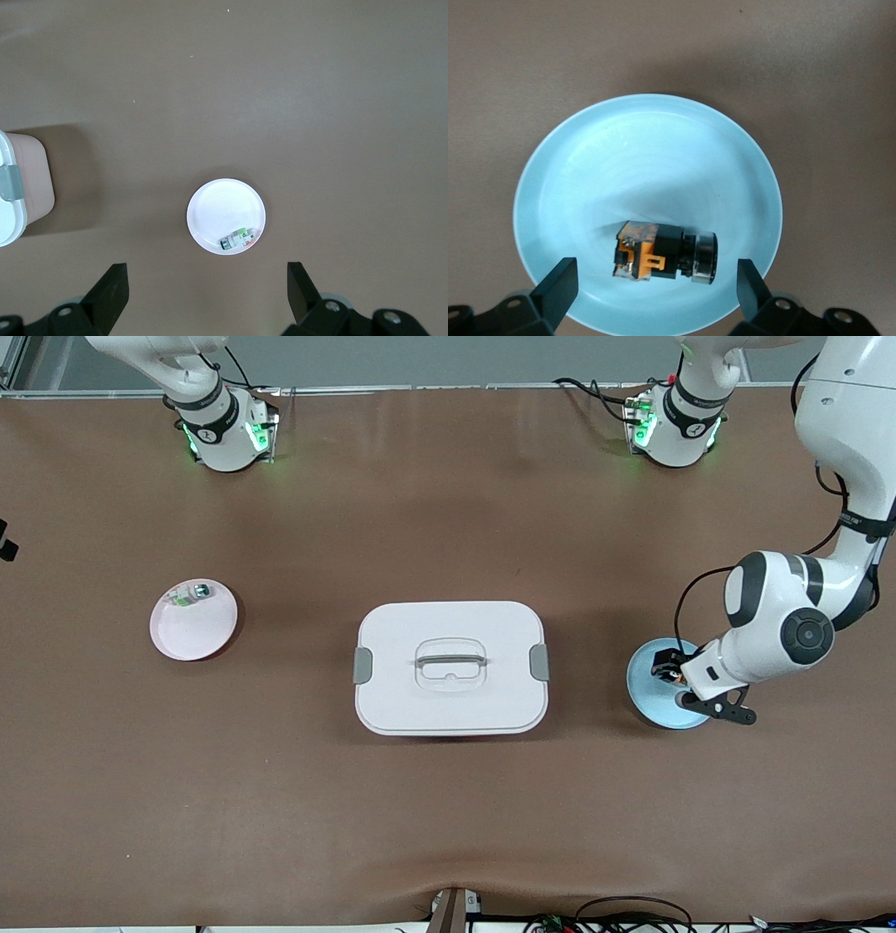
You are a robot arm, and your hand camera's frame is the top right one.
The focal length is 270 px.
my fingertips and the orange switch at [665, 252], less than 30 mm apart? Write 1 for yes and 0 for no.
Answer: 1
